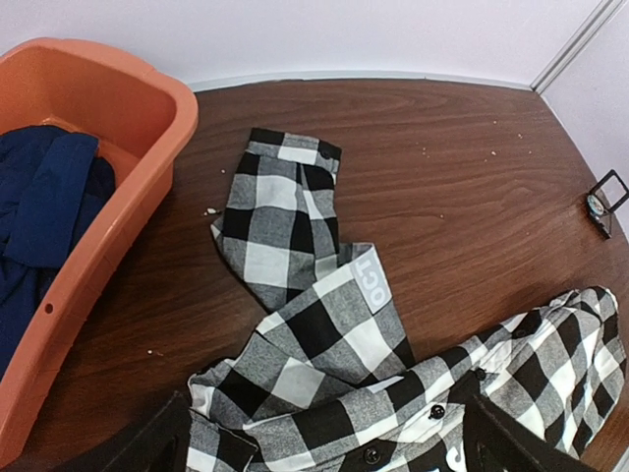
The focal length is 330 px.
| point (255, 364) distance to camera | 25 cm |
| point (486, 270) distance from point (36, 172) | 49 cm |
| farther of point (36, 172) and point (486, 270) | point (486, 270) |
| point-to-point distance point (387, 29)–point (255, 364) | 46 cm |
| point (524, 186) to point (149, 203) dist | 50 cm |
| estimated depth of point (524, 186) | 44 cm |
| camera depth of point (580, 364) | 28 cm |
